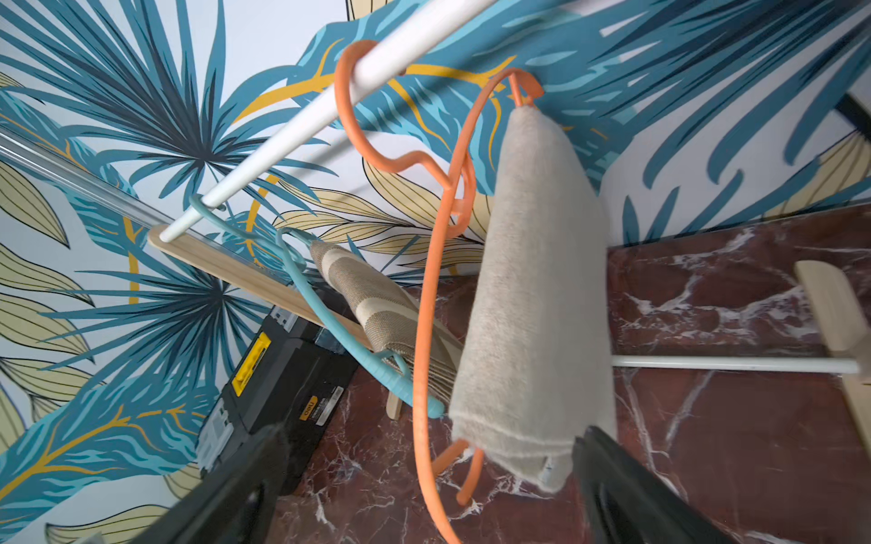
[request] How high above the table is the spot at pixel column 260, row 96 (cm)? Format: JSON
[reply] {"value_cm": 45.5}
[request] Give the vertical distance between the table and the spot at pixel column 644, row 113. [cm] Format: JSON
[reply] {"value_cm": 20.5}
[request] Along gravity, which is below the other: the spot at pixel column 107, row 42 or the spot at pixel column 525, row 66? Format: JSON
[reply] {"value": "spot at pixel column 525, row 66"}
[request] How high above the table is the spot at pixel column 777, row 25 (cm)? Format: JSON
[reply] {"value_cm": 23.8}
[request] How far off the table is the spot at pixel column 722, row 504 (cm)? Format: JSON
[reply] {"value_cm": 0.0}
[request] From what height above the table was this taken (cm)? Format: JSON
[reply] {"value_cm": 48.6}
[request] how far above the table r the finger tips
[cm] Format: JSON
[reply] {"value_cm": 40.0}
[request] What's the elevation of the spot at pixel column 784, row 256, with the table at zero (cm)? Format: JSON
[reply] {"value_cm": 0.0}
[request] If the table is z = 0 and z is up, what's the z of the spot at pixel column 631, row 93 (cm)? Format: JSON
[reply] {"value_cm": 23.5}
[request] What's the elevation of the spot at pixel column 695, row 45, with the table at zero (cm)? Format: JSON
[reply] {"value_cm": 25.2}
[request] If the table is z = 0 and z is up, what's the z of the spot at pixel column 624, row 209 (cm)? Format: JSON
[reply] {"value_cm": 7.0}
